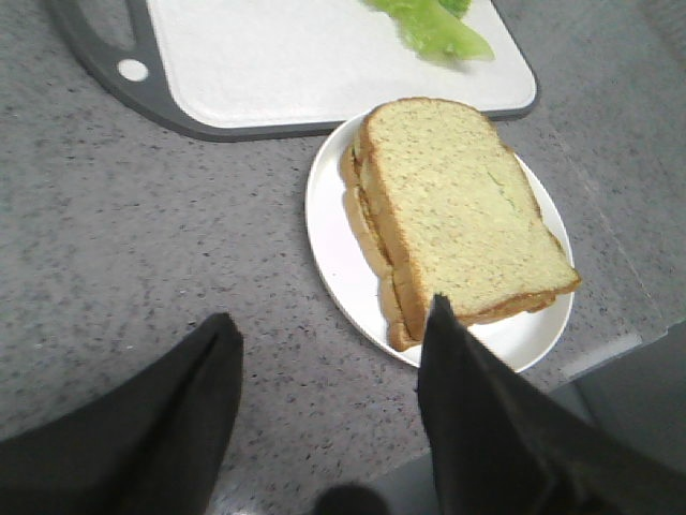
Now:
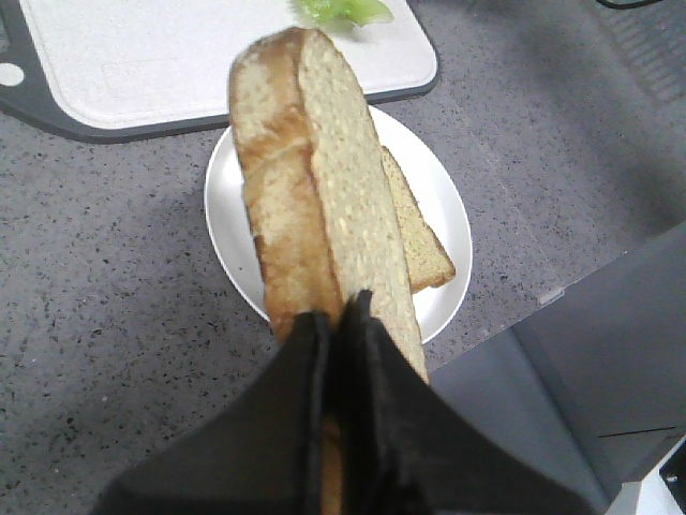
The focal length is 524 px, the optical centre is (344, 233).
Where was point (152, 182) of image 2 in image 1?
[255, 182]
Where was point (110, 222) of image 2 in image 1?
[213, 217]
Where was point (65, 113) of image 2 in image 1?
[182, 109]
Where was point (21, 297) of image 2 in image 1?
[124, 283]
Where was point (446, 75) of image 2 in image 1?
[544, 100]
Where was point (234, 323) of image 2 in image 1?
[324, 329]
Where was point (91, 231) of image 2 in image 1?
[195, 224]
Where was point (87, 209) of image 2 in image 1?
[193, 202]
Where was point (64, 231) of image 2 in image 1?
[170, 221]
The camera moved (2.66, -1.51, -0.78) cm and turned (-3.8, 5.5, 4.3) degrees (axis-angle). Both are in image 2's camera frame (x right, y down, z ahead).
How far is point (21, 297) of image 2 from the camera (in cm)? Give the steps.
In image 1: (124, 283)
Lens distortion: small
Corrected for the turn = (124, 283) rotated by (3.8, -5.5, -4.3) degrees = (67, 269)
Disparity in x = 67 - 21 = 46 px
Pixels from centre = 67 - 344 = -277 px
Depth = (focal length * move right - pixels from centre * move ahead) / disparity = (524 * 2.66 - (-277) * (-0.78)) / 46 = (1393.84 - 216.06) / 46 = 1177.78 / 46 = 25.6 cm
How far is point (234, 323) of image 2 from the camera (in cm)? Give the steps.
In image 1: (324, 329)
Lens distortion: small
Corrected for the turn = (324, 329) rotated by (3.8, -5.5, -4.3) degrees = (280, 297)
Disparity in x = 280 - 234 = 46 px
Pixels from centre = 280 - 344 = -64 px
Depth = (focal length * move right - pixels from centre * move ahead) / disparity = (524 * 2.66 - (-64) * (-0.78)) / 46 = (1393.84 - 49.92) / 46 = 1343.92 / 46 = 29.2 cm
